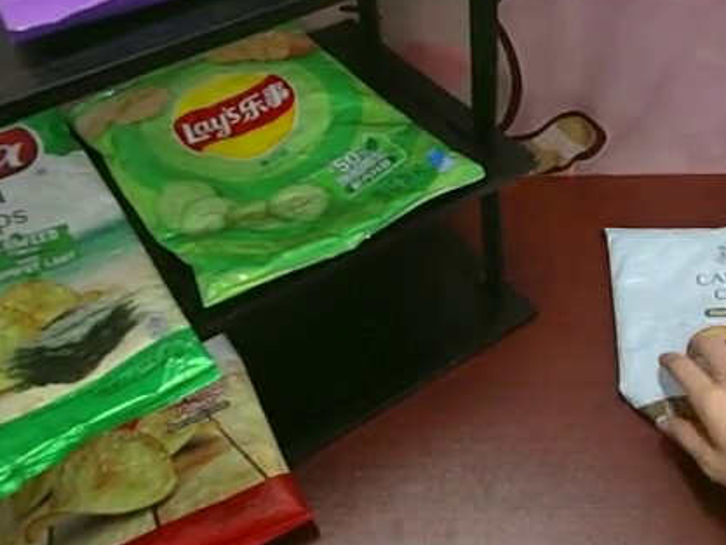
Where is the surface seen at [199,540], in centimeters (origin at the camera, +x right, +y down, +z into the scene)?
(-9.3, 17.2, 53.3)

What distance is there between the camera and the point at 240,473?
55.5 cm

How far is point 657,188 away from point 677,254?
128 millimetres

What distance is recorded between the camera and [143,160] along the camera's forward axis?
0.503m

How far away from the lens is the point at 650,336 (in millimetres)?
597

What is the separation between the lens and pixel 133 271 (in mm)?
459

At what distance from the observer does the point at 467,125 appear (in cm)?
52.8

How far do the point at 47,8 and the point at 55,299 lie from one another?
200 millimetres

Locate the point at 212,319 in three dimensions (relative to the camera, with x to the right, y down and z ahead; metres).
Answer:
(-0.077, 0.025, 0.448)

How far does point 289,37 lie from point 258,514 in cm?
34.5

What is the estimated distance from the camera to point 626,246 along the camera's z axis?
2.157 feet

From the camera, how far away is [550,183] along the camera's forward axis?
0.764 m

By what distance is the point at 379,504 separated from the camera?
22.37 inches

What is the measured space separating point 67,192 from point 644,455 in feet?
1.347

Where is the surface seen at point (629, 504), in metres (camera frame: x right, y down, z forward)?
(0.173, 0.166, 0.541)

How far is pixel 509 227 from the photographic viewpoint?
72.2cm
